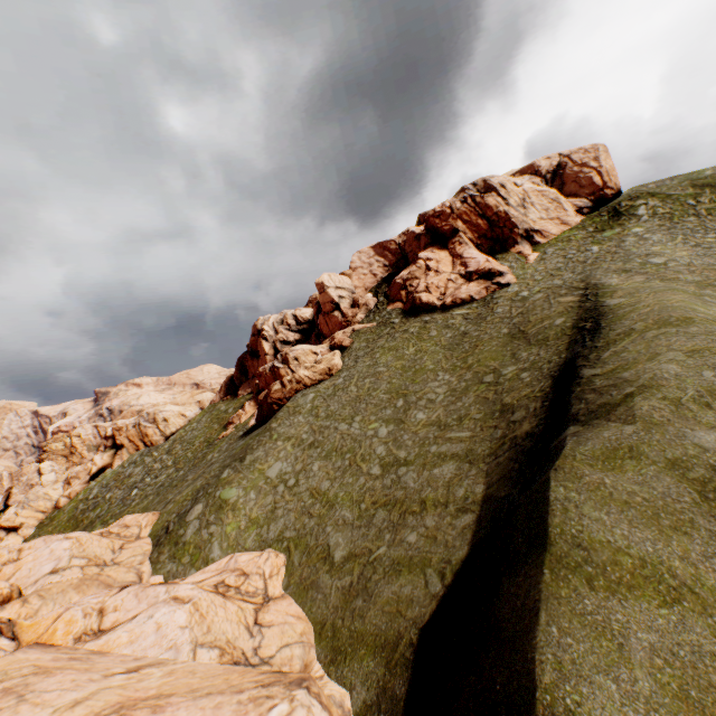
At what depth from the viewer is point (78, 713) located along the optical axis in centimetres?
823

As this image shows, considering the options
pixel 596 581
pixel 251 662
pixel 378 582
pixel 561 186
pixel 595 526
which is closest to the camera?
pixel 596 581

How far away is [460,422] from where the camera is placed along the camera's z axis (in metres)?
23.2

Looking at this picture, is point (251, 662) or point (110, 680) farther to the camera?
point (251, 662)

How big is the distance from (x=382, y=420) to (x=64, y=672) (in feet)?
68.8

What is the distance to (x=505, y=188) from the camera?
4606 cm

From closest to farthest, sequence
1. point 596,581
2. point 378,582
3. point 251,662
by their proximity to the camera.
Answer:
point 596,581 → point 251,662 → point 378,582

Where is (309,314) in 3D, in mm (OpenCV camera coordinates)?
(-8356, -7395, 61469)

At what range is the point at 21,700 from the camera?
342 inches

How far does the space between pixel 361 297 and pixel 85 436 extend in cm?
5721

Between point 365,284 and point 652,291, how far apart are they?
3801cm

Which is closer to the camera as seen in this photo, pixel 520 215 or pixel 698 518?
pixel 698 518

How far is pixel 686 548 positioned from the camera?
8219 millimetres

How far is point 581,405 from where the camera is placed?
48.5 ft

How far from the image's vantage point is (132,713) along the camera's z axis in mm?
8203

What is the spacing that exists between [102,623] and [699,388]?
24175 millimetres

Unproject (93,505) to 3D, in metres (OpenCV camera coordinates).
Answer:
(-36.05, 20.05, 48.78)

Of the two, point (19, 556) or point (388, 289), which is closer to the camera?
point (19, 556)

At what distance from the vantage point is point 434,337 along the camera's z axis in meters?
35.9

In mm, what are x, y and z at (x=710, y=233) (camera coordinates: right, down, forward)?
(31304, -11063, 31750)

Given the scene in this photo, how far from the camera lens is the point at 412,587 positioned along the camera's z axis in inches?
576

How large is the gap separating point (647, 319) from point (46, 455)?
83823 millimetres

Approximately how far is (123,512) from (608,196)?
7074cm
